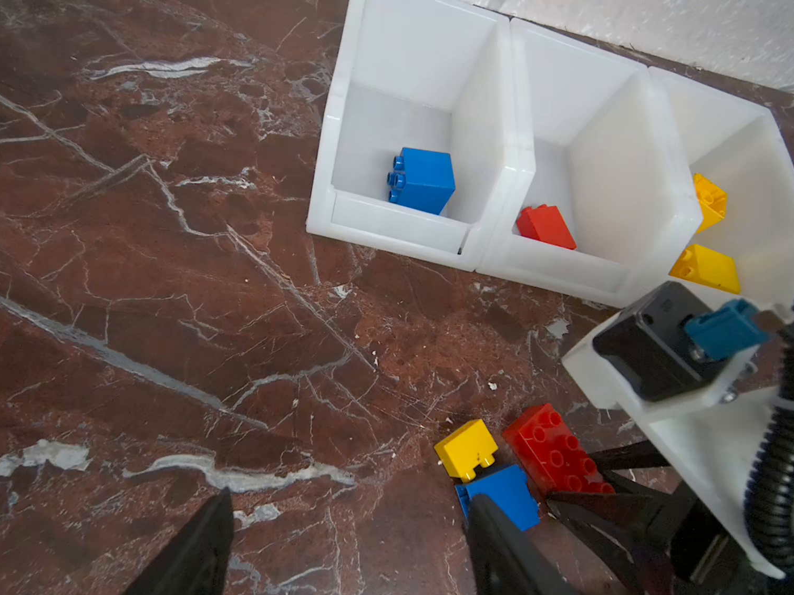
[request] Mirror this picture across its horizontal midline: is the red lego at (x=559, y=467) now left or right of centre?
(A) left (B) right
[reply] B
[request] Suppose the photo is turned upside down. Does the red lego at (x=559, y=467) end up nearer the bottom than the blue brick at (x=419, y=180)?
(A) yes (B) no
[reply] B
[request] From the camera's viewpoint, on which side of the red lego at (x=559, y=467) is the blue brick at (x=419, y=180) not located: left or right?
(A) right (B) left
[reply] A
